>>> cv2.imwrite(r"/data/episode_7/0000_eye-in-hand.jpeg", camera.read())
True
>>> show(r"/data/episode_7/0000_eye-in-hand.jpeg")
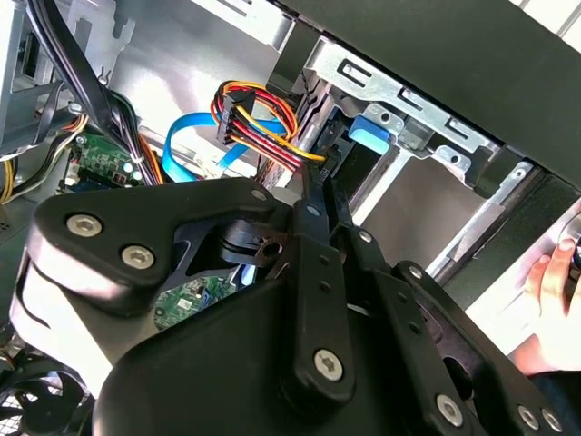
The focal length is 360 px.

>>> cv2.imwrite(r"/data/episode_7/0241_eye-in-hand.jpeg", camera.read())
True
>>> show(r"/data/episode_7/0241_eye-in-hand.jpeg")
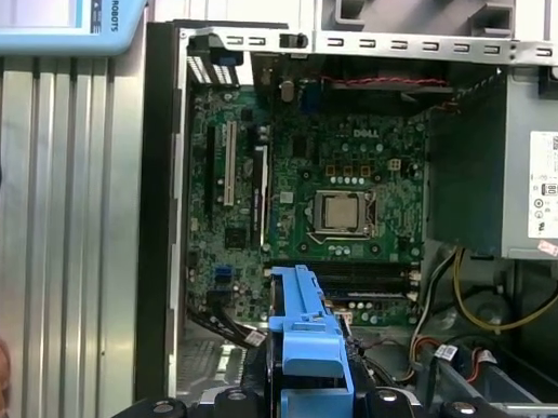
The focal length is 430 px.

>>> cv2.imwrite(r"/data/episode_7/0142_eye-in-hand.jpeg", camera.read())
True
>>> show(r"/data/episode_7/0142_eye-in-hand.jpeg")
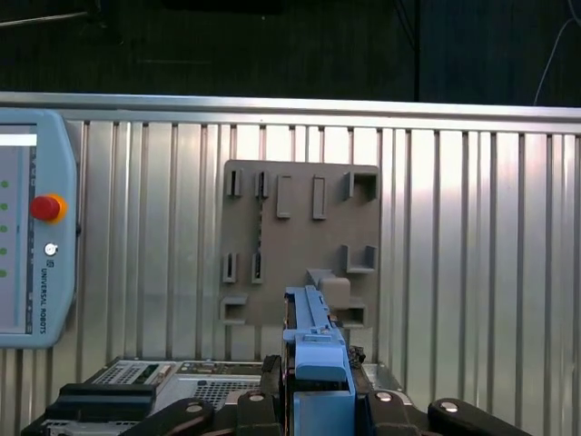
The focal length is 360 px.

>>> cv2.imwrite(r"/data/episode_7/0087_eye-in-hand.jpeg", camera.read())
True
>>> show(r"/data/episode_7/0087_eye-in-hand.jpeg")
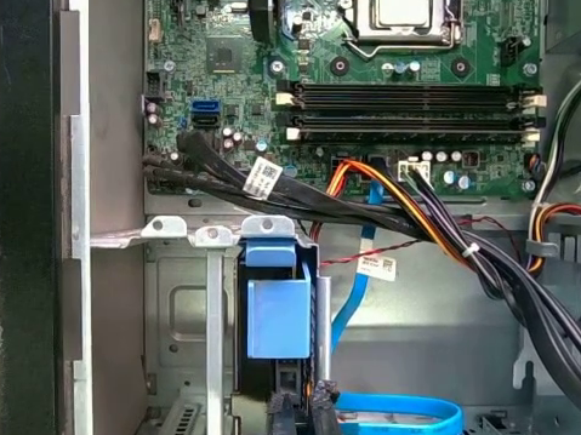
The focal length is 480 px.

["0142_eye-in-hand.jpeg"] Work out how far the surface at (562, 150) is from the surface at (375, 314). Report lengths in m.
0.348 m
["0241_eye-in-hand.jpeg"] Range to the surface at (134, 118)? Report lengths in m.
0.456 m
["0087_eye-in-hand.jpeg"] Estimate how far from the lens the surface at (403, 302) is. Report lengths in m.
0.321 m
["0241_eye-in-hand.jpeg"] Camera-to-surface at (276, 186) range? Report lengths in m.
0.446 m
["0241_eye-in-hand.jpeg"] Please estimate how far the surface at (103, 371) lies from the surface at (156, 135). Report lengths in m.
0.308 m
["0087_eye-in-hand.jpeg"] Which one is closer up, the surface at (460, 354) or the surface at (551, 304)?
the surface at (551, 304)
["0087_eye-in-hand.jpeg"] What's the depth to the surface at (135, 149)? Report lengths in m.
0.273 m
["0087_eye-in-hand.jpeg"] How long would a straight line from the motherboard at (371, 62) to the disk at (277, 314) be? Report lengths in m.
0.199 m
